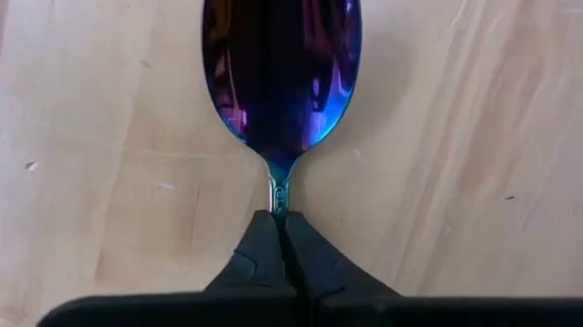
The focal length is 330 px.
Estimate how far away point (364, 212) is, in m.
0.102
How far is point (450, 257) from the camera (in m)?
0.104
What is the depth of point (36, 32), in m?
0.093
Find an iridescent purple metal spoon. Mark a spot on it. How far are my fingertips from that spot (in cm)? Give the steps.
Where the fingertips would meet: pixel (287, 231), depth ≈ 11.0 cm
Iridescent purple metal spoon: pixel (280, 30), depth ≈ 8.7 cm
Forward = object depth - fingertip depth = 8.7 - 11.0 = -2.3 cm
Right of the fingertips ≈ -0.4 cm
Down from the fingertips ≈ -5.7 cm
Distance = √(forward² + right² + down²) = √((-2.3)² + (-0.4)² + (-5.7)²) = 6.2 cm
